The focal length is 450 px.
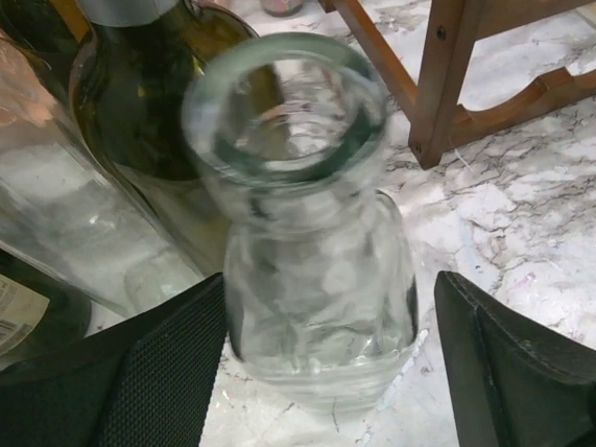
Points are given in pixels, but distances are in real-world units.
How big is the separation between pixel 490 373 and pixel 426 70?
0.23 metres

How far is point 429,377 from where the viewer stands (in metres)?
0.28

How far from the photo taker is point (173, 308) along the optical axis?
0.11 m

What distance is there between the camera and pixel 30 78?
18.5 centimetres

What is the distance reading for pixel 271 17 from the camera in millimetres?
452

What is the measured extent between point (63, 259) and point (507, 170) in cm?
30.9

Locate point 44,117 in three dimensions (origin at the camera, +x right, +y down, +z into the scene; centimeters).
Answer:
(-9.5, -4.0, 18.3)

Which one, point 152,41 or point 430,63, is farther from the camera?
point 430,63

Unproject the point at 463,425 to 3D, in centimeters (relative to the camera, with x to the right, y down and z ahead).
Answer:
(4.3, 5.3, 11.3)

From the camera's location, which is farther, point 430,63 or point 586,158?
point 586,158

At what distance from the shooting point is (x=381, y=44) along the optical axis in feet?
1.19

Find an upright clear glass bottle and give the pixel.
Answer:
(310, 231)

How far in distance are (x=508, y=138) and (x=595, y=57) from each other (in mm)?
134

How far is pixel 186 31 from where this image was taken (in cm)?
13.8

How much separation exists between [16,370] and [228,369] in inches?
9.32

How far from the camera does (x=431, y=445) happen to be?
26.7 centimetres

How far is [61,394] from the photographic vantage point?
0.215ft
